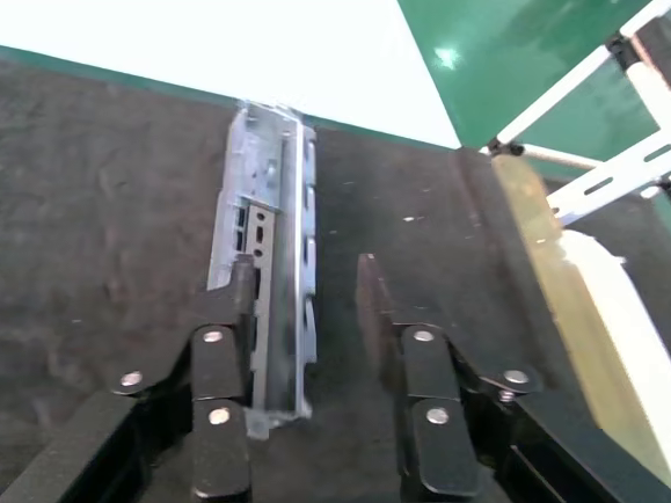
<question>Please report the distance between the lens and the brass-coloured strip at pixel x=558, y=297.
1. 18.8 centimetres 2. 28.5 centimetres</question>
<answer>2.</answer>
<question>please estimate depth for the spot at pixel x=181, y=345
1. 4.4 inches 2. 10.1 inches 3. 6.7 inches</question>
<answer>1.</answer>
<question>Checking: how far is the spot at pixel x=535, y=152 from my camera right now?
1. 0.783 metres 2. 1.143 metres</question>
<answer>2.</answer>
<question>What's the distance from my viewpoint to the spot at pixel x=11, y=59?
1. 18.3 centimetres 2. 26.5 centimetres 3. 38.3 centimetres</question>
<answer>1.</answer>
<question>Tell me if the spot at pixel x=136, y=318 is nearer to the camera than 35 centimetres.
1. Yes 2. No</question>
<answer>1.</answer>
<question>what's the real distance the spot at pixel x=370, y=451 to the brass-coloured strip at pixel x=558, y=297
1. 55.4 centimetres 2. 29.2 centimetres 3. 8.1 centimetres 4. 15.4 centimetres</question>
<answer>4.</answer>
